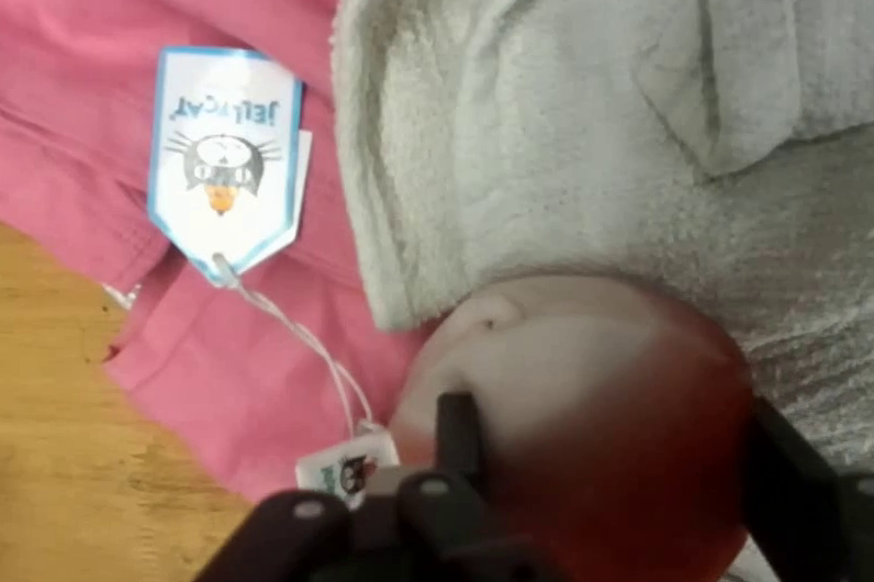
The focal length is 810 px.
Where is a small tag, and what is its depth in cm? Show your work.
Location: (231, 147)
Endpoints: (219, 283), (238, 49)
Size in pixels = sqrt((238 - 219)**2 + (283 - 49)**2) = 235 px
Real size ~ 5.2 cm
Distance = focal length * real size / size in pixels = 810 * 5.2 / 235 = 17.9 cm
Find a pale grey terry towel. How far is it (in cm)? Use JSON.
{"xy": [582, 73], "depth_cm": 16.3}
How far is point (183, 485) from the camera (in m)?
0.280
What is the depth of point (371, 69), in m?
0.164
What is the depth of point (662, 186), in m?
0.162
